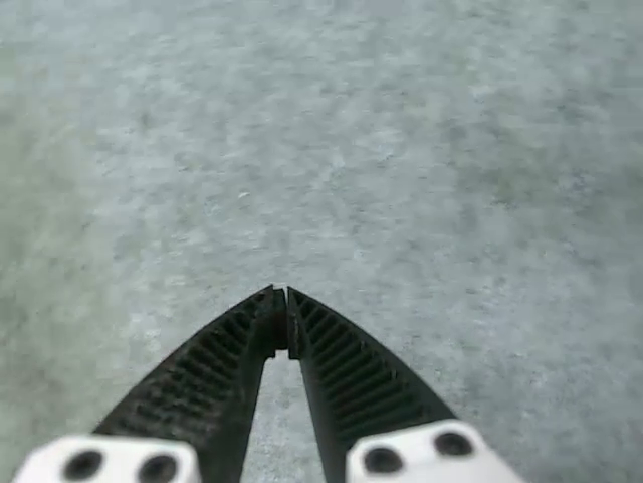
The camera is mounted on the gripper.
In the depth comparison of the point at <39, 133> and the point at <600, 248>, the closer one is the point at <600, 248>.
Seen from the camera, the point at <365, 226> lies at a depth of twenty-four centimetres.
The point at <416, 289> is at a depth of twenty-three centimetres.
A straight line from the point at <416, 289> to the point at <86, 70> would be twenty-one centimetres long.
Measured from the camera, the point at <86, 70> is twenty-five centimetres away.
Seen from the camera, the point at <121, 121> lies at a depth of twenty-five centimetres.
From the lens, the point at <259, 94> is about twenty-four centimetres away.
